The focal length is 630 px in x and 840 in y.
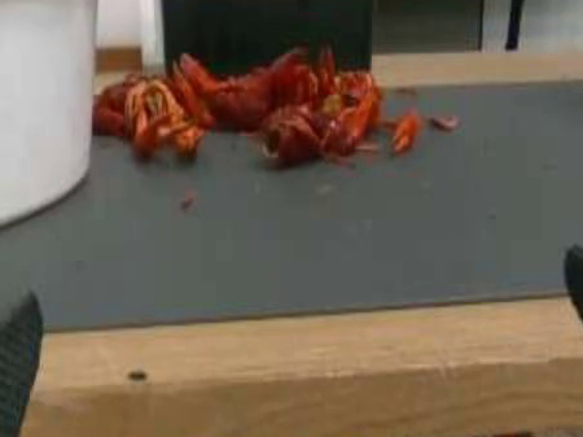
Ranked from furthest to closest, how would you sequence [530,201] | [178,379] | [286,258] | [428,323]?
[530,201] → [286,258] → [428,323] → [178,379]

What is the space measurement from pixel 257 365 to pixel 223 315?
0.102 feet

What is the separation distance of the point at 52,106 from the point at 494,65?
588 millimetres

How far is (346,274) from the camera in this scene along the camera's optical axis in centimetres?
25.5

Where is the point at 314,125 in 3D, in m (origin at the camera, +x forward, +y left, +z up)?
(0.384, -0.013, 0.042)

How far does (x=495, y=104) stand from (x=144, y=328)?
1.352 ft

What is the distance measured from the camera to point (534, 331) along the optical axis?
22.0cm

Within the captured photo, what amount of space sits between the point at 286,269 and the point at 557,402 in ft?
0.346

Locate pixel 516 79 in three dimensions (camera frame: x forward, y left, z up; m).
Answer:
(0.678, -0.233, 0.109)

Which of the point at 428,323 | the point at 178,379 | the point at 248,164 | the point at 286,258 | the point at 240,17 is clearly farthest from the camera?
the point at 240,17

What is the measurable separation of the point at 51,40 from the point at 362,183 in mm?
173

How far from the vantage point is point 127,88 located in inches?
18.25

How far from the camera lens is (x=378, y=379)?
0.653 feet

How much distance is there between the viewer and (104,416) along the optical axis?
188 millimetres

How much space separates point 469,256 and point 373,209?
0.062m

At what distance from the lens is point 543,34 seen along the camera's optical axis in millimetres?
2982

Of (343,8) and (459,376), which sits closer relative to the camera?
(459,376)

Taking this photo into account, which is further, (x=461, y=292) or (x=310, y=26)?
(x=310, y=26)

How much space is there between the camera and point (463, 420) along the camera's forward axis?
0.206 m

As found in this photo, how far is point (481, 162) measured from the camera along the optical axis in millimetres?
394

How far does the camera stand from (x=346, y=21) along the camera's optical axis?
2.293 ft

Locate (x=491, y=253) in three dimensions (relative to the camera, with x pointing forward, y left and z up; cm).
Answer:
(27.3, -8.4, -1.1)
